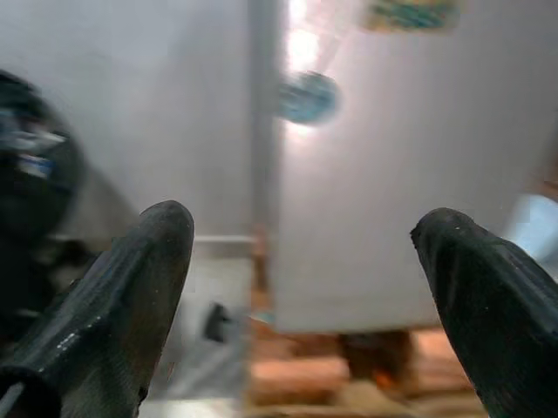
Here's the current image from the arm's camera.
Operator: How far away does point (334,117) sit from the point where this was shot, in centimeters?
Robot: That's 47cm.
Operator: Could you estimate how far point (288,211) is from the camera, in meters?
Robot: Somewhere near 0.55m.
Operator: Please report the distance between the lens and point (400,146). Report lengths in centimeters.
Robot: 50cm from the camera.
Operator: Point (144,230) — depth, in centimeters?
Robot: It's 8cm away.
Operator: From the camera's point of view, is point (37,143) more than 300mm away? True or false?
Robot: True.
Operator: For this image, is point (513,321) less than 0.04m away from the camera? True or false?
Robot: False.
